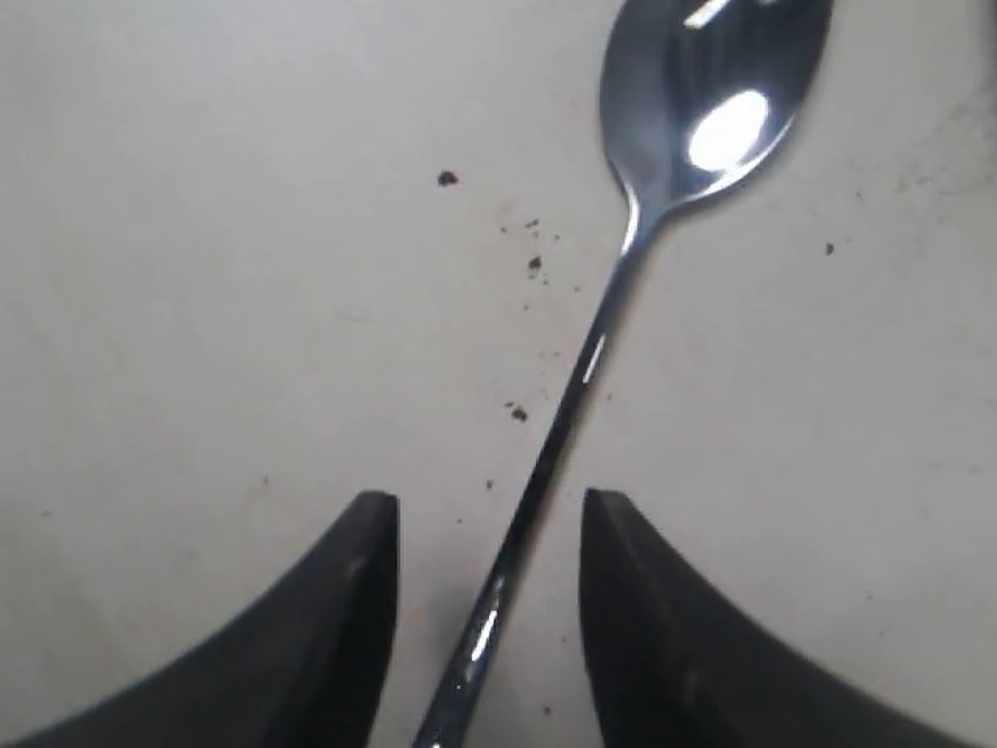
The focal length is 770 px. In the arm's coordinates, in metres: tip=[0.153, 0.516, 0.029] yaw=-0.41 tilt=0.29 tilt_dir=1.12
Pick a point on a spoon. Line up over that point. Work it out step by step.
Spoon: at (708, 78)
Going straight down, the gripper lands at: (488, 488)
Error right in the picture ≈ 0.041 m
Error up in the picture ≈ 0.082 m
Picture right, in the arm's axes = (cos(yaw), sin(yaw)) = (cos(-0.41), sin(-0.41)) = (0.917, -0.399)
Picture up, in the arm's axes = (-sin(yaw), cos(yaw)) = (0.399, 0.917)
Move = error right × picture right + error up × picture up = 0.041 × (0.917, -0.399) + 0.082 × (0.399, 0.917) = (0.070, 0.059) m
Goal = tip + move = (0.153, 0.516) + (0.070, 0.059) = (0.223, 0.575) m
Distance to move = √(0.070² + 0.059²) = 0.092 m
Lined up to begin with (within 0.02 m)? 0.092 ≥ 0.02, so no
